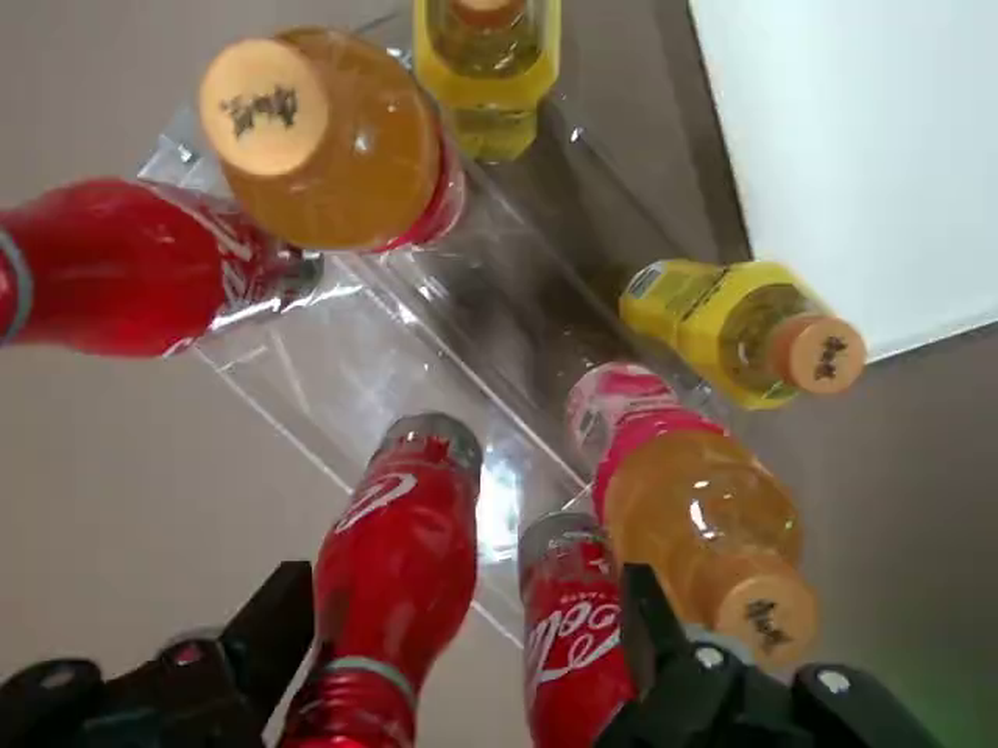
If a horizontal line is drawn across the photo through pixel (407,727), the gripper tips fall above it.
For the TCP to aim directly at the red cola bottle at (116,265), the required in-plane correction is 8 cm left and 8 cm up.
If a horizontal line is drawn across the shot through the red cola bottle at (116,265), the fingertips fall below it.
